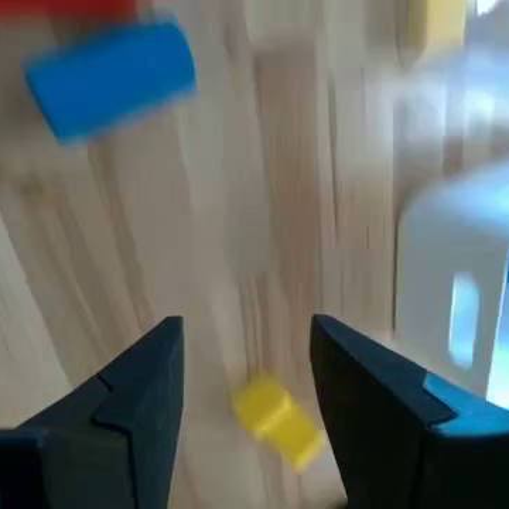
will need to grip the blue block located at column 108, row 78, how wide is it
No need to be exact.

Something like 0.03 m.

